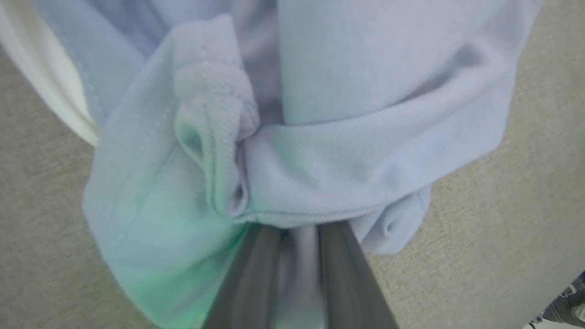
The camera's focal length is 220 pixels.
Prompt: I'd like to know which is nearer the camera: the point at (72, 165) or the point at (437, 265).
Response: The point at (72, 165) is closest.

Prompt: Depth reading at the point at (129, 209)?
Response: 7.1 centimeters.

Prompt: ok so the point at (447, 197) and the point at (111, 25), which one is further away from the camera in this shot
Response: The point at (447, 197) is farther.

